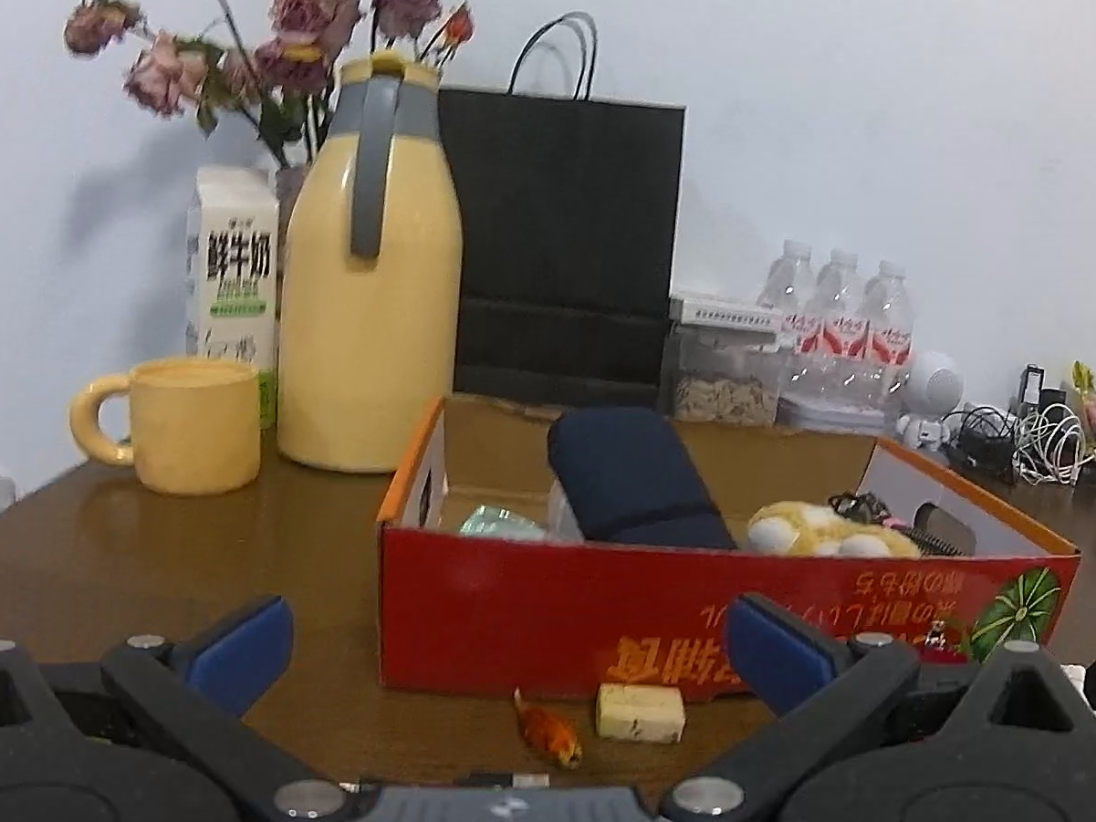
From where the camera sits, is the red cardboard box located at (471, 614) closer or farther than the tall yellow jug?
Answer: closer
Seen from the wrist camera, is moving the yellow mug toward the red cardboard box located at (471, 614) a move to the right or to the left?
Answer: right
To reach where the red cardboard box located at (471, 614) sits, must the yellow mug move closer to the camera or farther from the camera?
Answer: closer
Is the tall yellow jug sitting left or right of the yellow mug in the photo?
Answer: right
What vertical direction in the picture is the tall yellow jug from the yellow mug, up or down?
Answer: up
